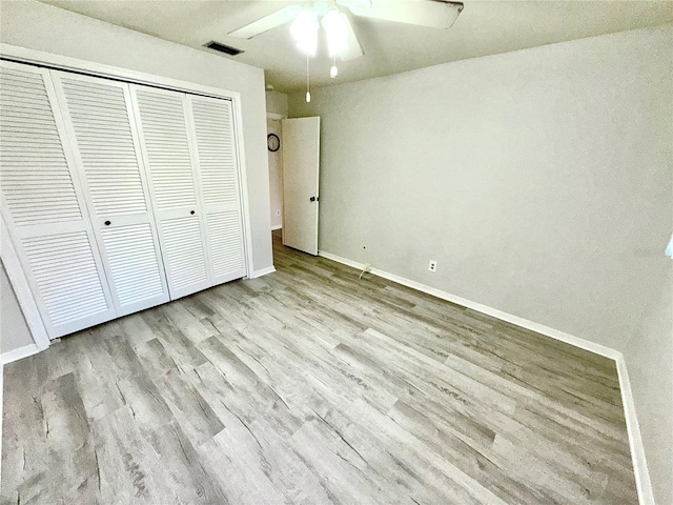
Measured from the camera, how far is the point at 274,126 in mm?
4750

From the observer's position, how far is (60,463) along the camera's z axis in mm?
1242

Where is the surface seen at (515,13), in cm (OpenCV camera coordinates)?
(101, -135, 151)

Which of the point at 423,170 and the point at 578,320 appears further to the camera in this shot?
the point at 423,170

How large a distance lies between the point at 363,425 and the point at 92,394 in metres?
1.61

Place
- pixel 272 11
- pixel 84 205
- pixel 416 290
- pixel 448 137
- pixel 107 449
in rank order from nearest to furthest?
pixel 107 449 < pixel 272 11 < pixel 84 205 < pixel 448 137 < pixel 416 290

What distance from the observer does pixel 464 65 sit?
2279mm

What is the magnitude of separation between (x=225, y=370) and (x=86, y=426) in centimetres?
70

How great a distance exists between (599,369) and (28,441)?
3.46m

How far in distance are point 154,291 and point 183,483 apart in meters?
1.73

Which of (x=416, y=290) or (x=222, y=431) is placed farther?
(x=416, y=290)

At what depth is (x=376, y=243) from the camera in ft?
10.9

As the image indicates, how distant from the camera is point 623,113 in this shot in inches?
68.2

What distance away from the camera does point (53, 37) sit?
1.68 metres

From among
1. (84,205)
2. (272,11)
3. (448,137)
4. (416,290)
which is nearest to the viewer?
(272,11)

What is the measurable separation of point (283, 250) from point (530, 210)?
3.15 meters

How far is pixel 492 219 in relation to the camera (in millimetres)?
2383

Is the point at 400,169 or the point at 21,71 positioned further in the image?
the point at 400,169

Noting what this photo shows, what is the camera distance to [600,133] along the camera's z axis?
1817 millimetres

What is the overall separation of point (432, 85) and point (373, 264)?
1982mm

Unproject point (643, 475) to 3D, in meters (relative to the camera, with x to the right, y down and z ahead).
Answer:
(1.41, 1.02, 1.23)

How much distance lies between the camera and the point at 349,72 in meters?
2.69

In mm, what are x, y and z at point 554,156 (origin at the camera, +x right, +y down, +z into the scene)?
(1631, -719, 2004)
